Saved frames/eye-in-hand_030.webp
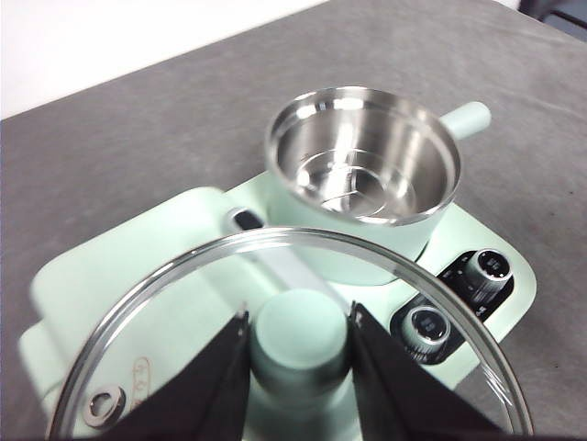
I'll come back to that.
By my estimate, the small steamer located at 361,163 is 0.399 m from the camera.
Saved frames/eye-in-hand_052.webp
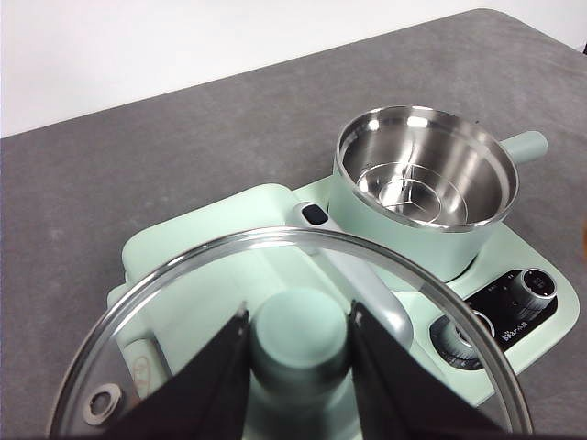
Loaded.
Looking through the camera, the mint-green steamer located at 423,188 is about 0.425 m away.
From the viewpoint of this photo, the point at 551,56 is 0.801 m away.
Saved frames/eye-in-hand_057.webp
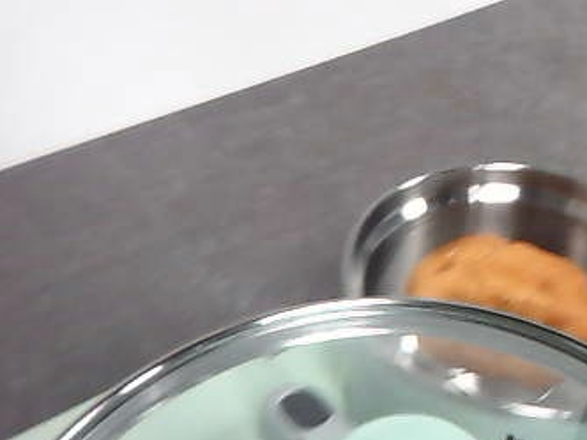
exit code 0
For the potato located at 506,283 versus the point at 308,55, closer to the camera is the potato located at 506,283.
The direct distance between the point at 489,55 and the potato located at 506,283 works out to 0.481 m.
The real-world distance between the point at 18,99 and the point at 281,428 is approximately 0.516 m.
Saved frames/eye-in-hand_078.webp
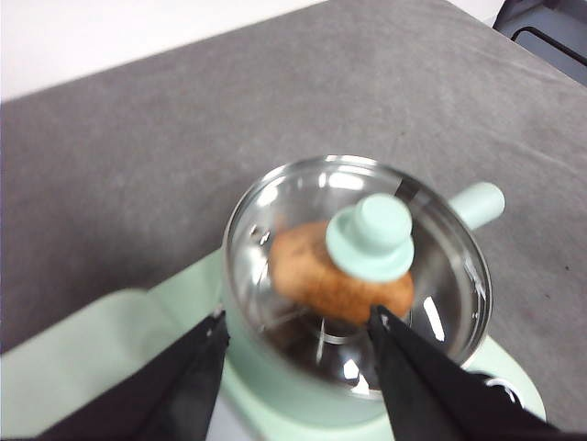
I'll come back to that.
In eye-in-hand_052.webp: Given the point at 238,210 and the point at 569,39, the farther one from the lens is the point at 569,39.
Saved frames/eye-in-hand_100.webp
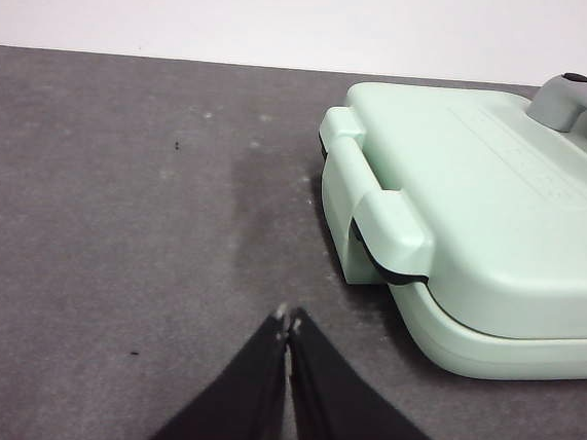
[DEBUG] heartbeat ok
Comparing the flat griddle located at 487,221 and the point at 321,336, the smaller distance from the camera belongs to the point at 321,336.
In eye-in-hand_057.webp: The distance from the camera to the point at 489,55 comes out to 0.783 m.
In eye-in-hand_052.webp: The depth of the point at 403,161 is 0.429 m.
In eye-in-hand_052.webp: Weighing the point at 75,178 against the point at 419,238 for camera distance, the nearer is the point at 419,238.
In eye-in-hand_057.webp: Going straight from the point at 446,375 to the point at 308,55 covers 0.604 m.
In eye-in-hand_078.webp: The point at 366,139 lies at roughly 0.523 m from the camera.
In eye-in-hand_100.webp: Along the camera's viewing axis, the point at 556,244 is 0.221 m out.
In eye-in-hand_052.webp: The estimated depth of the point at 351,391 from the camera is 0.123 m.
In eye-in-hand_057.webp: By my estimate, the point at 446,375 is 0.197 m from the camera.
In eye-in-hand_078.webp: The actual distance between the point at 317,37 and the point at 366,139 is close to 0.216 m.
